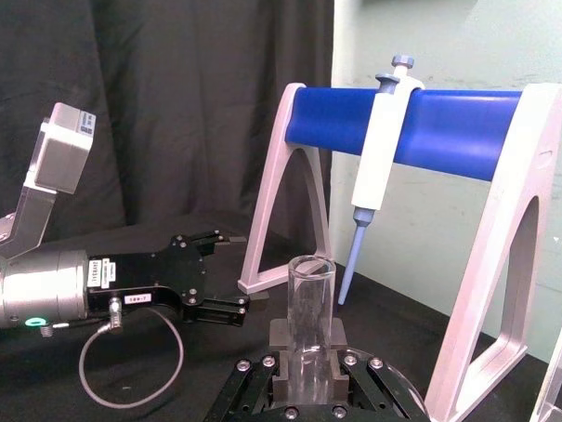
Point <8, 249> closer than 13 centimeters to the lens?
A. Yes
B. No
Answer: B. No
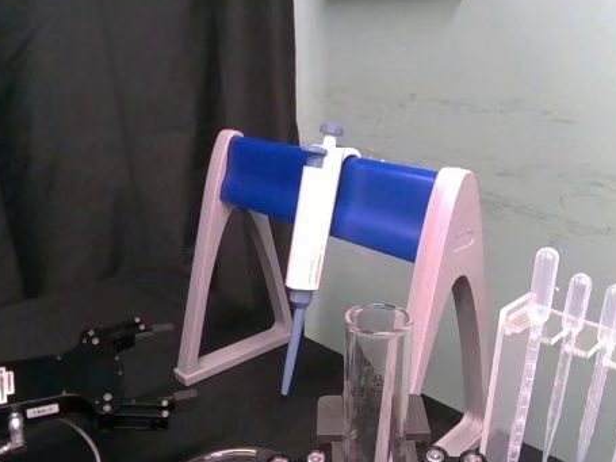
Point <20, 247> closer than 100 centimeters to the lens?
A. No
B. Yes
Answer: B. Yes
